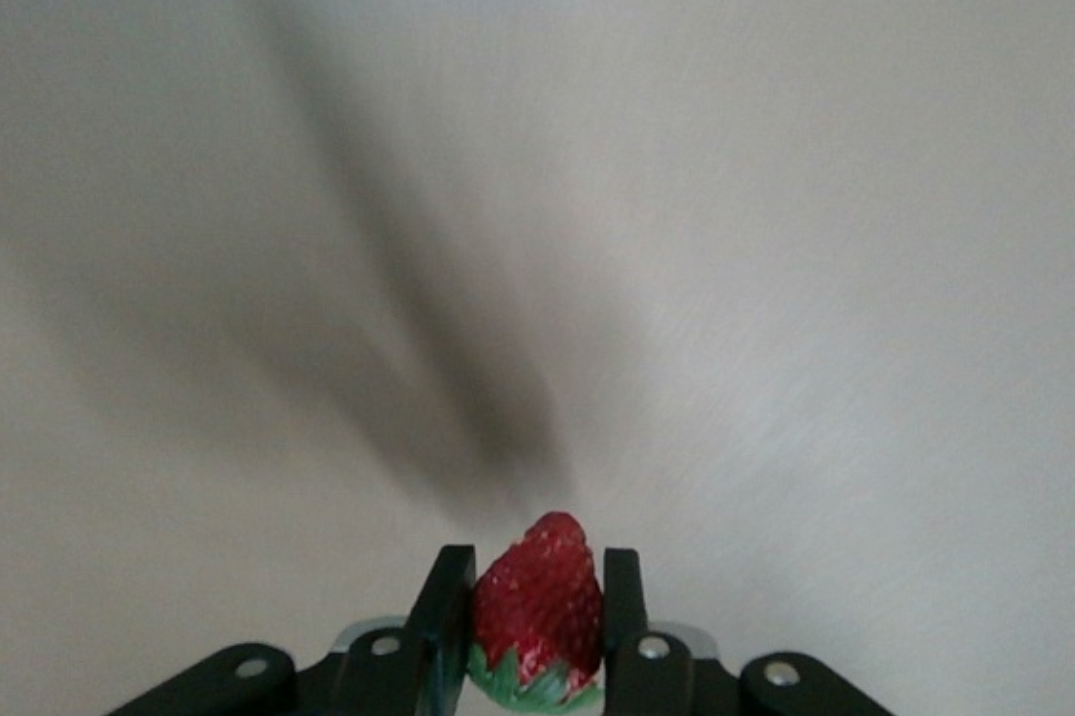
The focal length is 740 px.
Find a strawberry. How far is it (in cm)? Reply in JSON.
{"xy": [535, 615], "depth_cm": 13.4}
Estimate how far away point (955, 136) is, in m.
0.17
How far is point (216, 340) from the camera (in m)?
0.17
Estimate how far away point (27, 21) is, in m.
0.16
